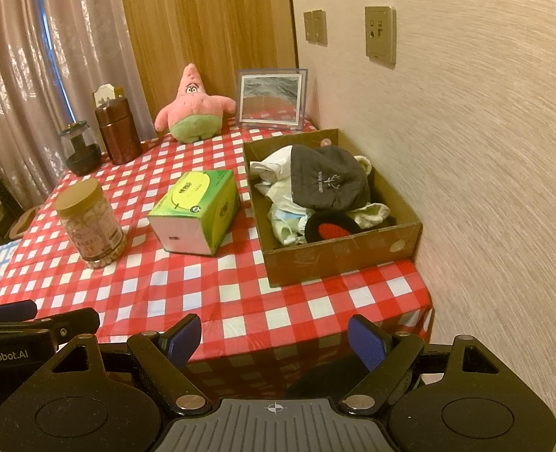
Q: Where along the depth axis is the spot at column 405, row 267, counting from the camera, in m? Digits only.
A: 0.367
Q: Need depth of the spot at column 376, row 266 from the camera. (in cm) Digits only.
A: 37.5
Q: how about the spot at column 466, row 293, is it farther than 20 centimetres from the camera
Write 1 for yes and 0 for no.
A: 1
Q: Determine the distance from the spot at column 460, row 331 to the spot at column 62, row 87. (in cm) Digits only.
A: 212.8
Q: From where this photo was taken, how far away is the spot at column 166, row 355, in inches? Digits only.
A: 3.4
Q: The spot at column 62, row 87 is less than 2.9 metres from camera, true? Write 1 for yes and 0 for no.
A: 1
